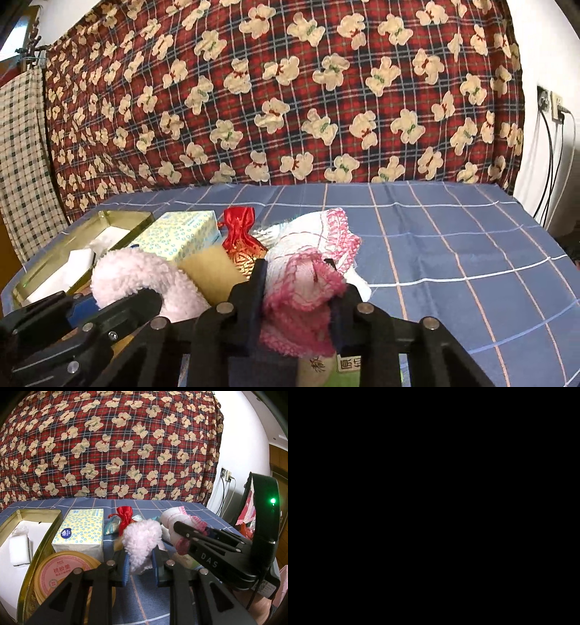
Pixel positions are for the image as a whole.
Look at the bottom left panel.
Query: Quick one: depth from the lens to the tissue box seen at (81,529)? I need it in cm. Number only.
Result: 17.4
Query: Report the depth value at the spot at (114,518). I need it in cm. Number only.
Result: 25.6
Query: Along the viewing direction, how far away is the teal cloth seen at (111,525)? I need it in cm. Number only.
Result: 25.2
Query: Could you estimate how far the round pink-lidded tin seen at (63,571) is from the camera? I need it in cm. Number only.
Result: 9.7
